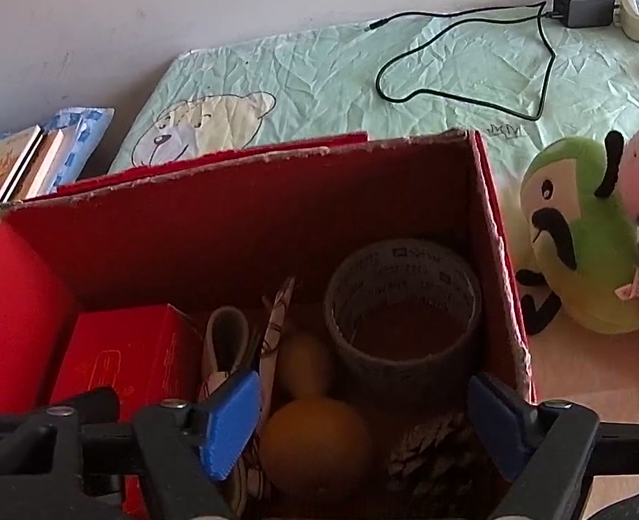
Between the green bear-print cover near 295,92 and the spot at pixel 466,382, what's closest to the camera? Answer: spot at pixel 466,382
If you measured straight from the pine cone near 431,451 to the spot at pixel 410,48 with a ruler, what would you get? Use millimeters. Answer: 439
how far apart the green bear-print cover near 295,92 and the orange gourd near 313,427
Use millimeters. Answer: 374
